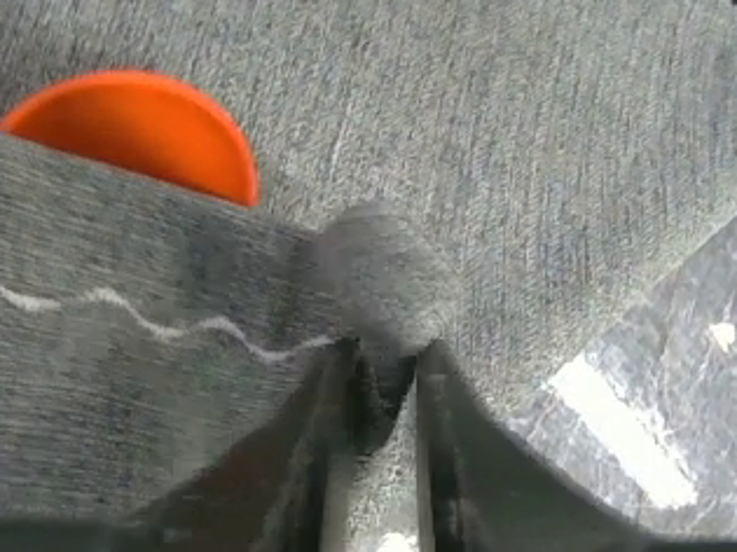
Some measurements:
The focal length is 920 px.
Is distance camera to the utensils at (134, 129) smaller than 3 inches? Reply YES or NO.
NO
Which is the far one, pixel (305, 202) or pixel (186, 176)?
pixel (305, 202)
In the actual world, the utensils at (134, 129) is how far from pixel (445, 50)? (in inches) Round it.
3
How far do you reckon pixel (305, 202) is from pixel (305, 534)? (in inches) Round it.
4
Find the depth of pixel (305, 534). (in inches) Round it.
3
